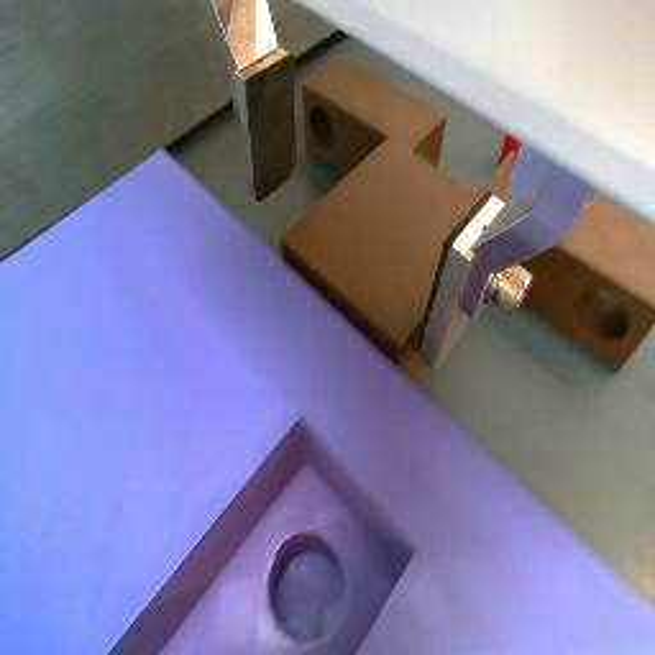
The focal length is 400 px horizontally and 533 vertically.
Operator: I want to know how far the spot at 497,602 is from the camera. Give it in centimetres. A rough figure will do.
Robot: 8
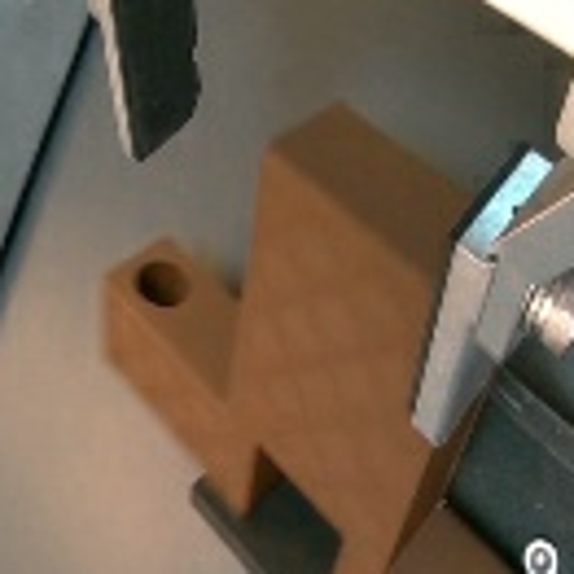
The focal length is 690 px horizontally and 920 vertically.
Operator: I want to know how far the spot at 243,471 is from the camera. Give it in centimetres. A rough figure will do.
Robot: 21
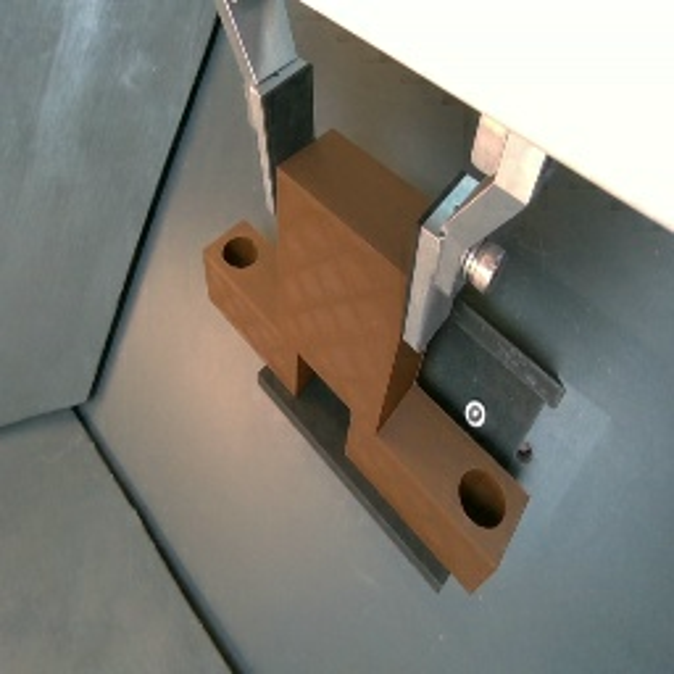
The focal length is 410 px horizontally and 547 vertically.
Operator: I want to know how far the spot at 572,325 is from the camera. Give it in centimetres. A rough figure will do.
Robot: 19
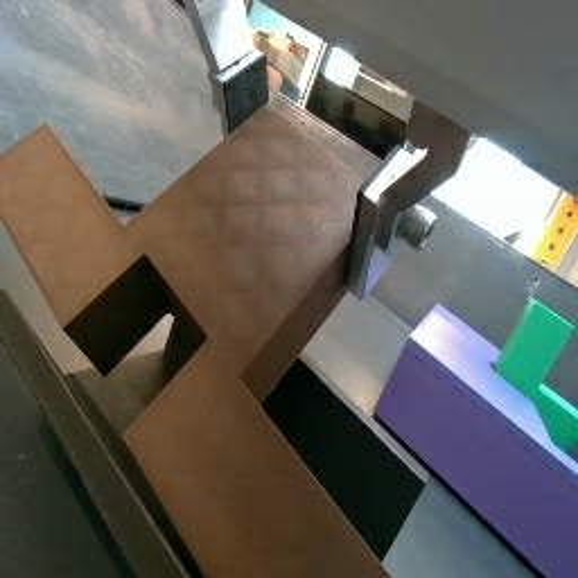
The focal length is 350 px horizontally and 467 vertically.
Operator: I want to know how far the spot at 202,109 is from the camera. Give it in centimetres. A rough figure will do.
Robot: 42
